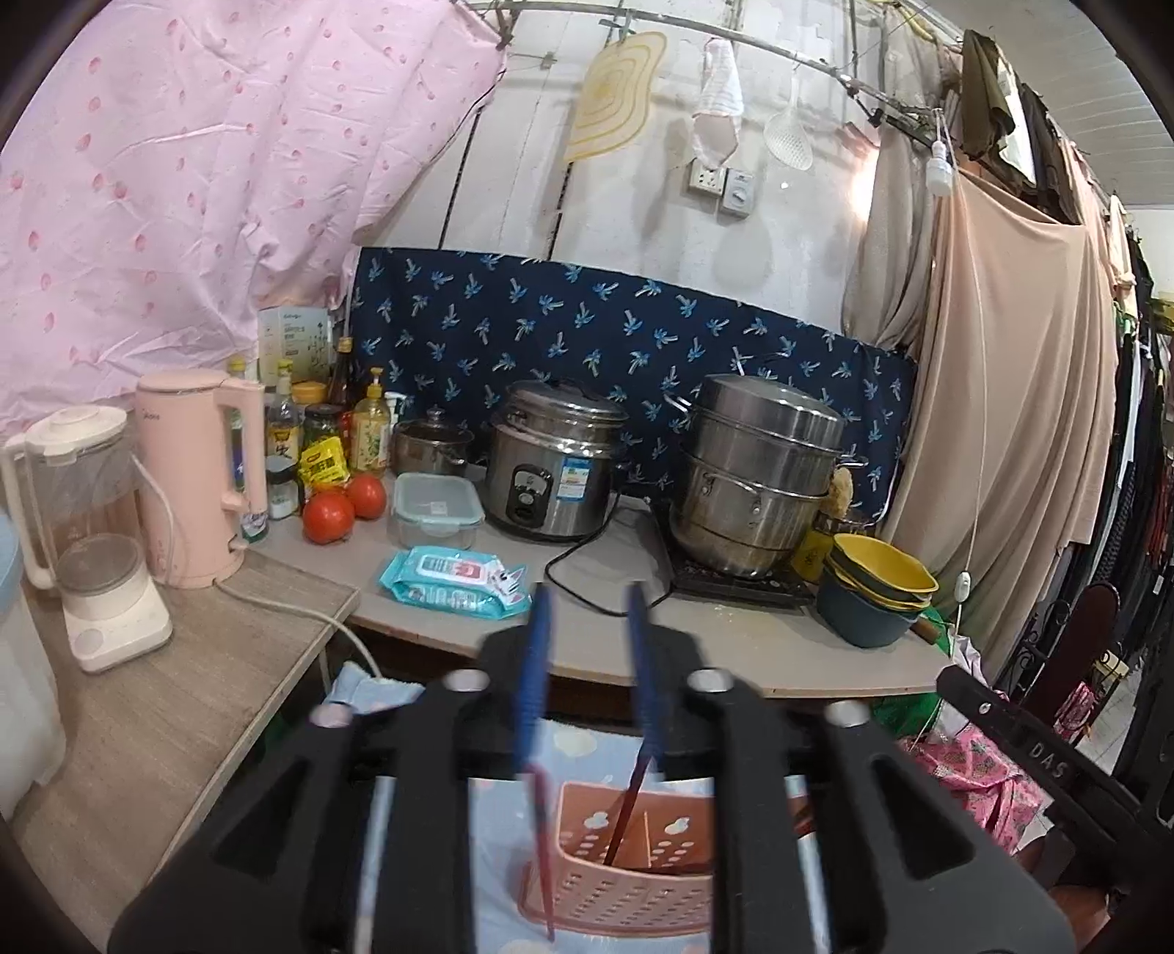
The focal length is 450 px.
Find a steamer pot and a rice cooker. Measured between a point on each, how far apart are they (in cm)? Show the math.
Steamer pot: pixel (756, 478), depth ≈ 68.0 cm
Rice cooker: pixel (555, 470), depth ≈ 75.3 cm
Offset across the image ≈ 32.2 cm
Depth offset = 75.3 − 68.0 = 7.3 cm
Distance = √(offset across the image² + depth offset²) = √(32.2² + 7.3²) = 33.0 cm
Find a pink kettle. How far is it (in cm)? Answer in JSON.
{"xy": [202, 478], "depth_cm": 36.7}
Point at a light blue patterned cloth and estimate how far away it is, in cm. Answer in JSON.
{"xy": [514, 800], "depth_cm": 32.7}
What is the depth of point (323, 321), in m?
0.898
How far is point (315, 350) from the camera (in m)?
0.866
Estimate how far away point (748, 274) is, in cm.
103.1
